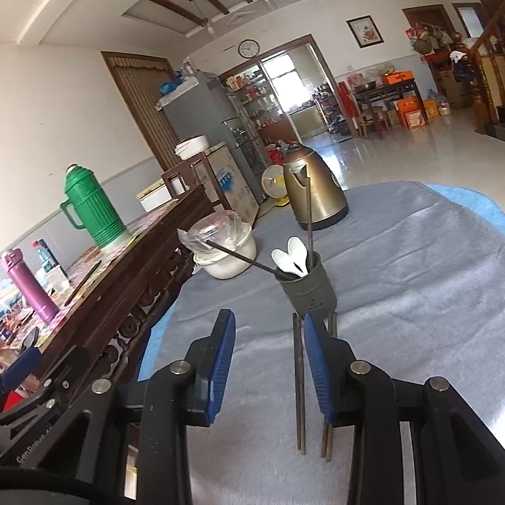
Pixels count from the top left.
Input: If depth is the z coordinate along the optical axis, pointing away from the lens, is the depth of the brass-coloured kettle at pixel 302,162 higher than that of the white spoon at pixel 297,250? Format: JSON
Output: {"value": "yes"}
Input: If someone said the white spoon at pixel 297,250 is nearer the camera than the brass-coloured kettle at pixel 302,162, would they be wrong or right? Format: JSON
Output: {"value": "right"}
